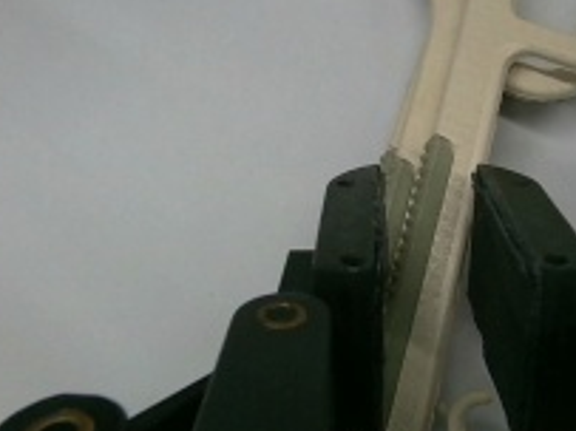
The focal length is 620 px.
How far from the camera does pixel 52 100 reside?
167 millimetres

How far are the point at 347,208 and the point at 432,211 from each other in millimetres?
17

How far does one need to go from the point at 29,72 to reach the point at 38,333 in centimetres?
7.1

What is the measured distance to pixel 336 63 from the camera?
0.142 m

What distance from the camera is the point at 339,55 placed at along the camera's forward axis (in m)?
0.142

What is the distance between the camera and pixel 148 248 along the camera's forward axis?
144 millimetres

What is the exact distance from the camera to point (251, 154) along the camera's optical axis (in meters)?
0.142

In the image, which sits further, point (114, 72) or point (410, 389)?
point (114, 72)

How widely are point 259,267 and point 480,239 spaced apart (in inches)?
2.27

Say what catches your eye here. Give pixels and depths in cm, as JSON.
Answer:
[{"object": "ribbed green strip", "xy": [421, 250], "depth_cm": 9.3}]

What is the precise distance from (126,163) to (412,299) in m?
0.088

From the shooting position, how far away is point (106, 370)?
138mm

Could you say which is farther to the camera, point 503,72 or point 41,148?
point 41,148

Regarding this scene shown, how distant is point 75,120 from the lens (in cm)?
16.3

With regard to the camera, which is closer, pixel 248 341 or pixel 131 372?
pixel 248 341

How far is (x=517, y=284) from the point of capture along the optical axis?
72 mm

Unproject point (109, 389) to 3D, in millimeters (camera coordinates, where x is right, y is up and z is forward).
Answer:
(-36, -36, 137)

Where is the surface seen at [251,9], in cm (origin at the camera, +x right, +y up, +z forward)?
(-0.9, 5.2, 15.5)
